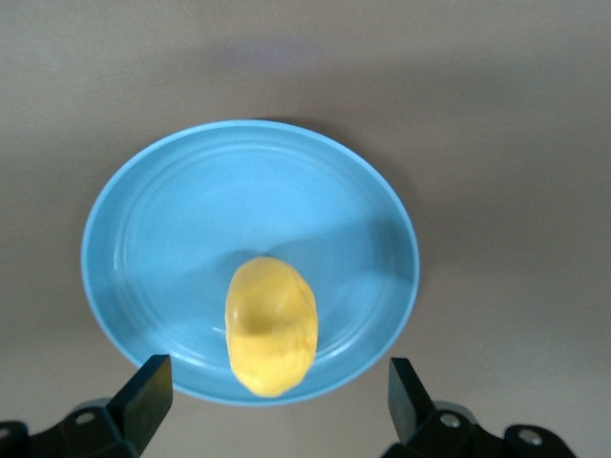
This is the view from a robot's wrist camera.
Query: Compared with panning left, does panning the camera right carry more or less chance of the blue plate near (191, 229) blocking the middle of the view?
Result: less
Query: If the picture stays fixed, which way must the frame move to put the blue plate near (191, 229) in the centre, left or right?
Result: left
